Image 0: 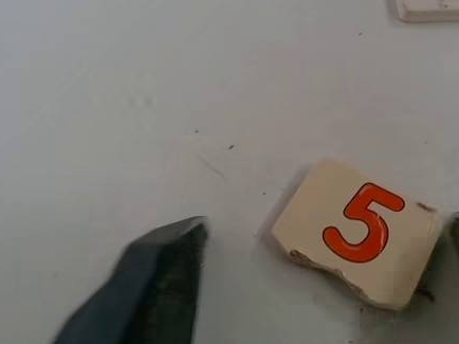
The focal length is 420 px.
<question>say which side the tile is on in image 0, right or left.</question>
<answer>right</answer>
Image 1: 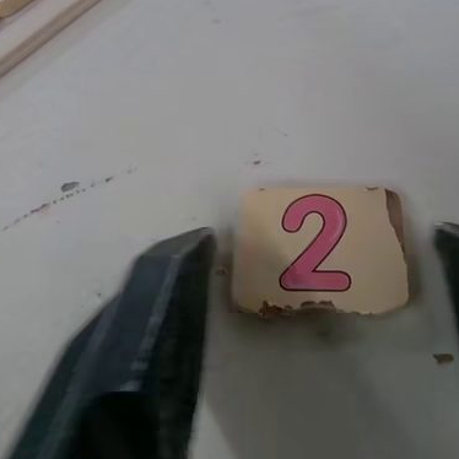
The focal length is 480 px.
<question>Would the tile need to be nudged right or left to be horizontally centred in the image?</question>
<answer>left</answer>
